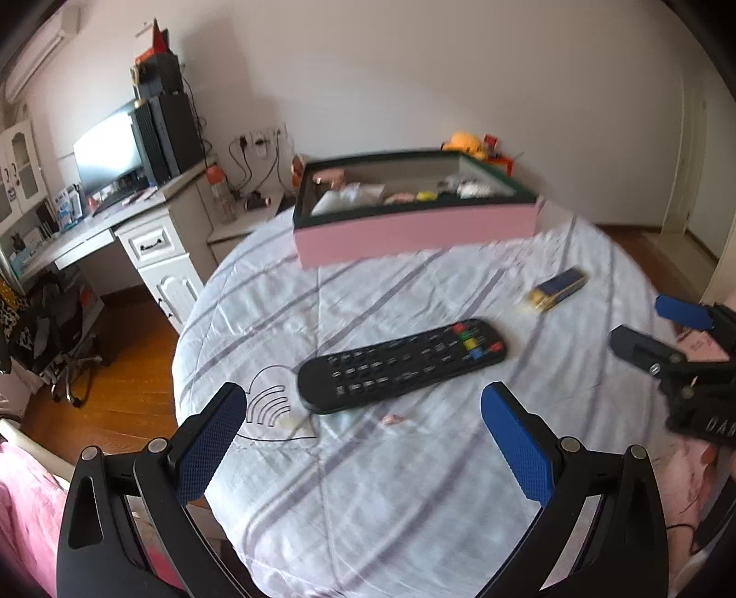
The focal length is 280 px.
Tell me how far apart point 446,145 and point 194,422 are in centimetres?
136.3

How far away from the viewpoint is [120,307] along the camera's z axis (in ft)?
4.902

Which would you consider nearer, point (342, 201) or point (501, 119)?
point (342, 201)

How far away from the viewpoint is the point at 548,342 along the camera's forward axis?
0.186 meters

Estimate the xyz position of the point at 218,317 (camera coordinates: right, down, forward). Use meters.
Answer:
(-0.134, 0.014, 0.244)

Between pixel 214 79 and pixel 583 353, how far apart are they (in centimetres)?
151.9

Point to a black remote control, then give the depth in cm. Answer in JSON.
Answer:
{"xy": [400, 364], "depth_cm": 17.8}

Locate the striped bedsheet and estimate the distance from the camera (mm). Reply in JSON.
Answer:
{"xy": [368, 483], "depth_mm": 132}

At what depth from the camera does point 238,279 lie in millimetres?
287

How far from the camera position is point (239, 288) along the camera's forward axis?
0.898ft

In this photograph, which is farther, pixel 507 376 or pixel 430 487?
pixel 507 376

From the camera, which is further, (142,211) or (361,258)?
(142,211)

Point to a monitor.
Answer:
[108,154]

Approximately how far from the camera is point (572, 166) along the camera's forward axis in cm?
127.2

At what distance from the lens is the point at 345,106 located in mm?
1056

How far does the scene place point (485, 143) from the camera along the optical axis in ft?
3.876

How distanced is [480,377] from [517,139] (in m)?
1.581

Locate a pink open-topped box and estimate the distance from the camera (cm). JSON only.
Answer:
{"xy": [414, 230], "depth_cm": 27.8}

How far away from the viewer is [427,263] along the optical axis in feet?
0.904

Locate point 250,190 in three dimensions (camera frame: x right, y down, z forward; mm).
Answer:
(-547, -553, 1245)

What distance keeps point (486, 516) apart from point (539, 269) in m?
0.238
